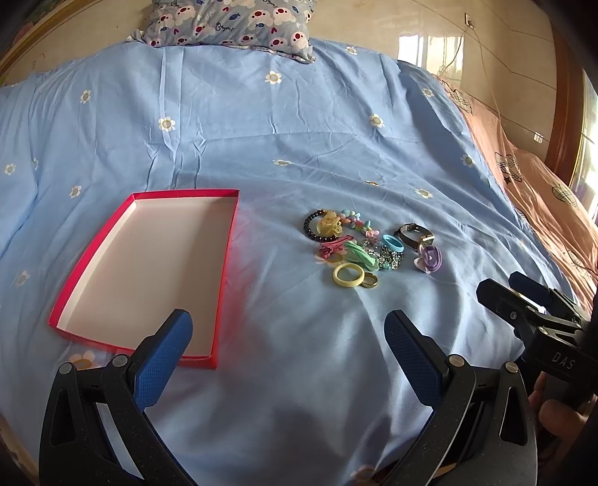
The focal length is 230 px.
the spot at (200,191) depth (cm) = 36.8
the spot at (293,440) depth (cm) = 12.4
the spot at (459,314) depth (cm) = 19.6
